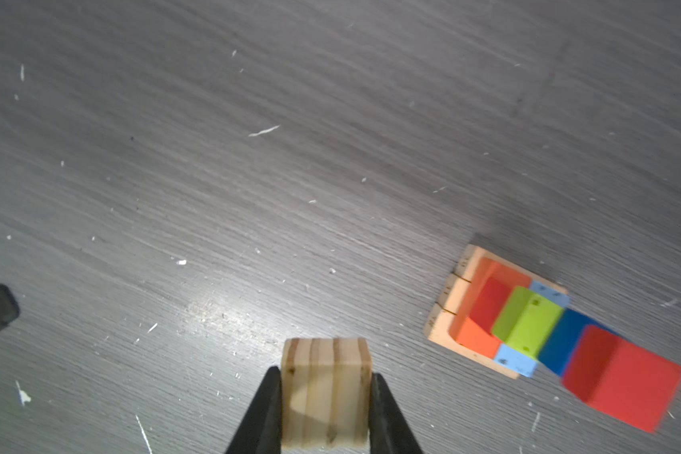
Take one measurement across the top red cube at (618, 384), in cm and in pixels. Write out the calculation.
Actual size ≈ 2.9 cm
Opposite edges: (604, 413), (637, 346)
Apparent size = √((637 − 604)² + (413 − 346)²) = 75 px
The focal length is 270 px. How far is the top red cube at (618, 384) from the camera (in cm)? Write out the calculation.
Distance from the camera = focal length × actual size ÷ apparent size = 270 × 2.9 ÷ 75 = 10.4 cm
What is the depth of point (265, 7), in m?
0.20
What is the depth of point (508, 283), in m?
0.18
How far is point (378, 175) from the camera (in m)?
0.20
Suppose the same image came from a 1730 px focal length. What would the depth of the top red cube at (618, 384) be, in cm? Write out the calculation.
Distance from the camera = focal length × actual size ÷ apparent size = 1730 × 2.9 ÷ 75 = 66.9 cm
